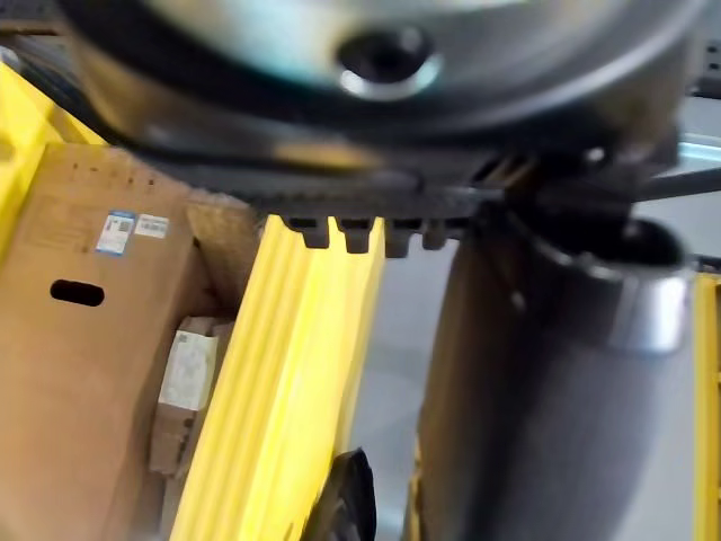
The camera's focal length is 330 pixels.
[INFO] point [621, 387] depth value (mm): 43
[INFO] spatial distance point [266, 471] to point [181, 234] (mm): 356
[INFO] farther target (point [124, 506], point [266, 471]): point [124, 506]
[INFO] point [181, 234] vs point [377, 134] farther: point [181, 234]
[INFO] point-to-point distance point [12, 482]–point [621, 387] (mm): 715
[INFO] viewer distance to point [35, 438] (mm): 448
[INFO] point [12, 482] observed depth (mm): 447
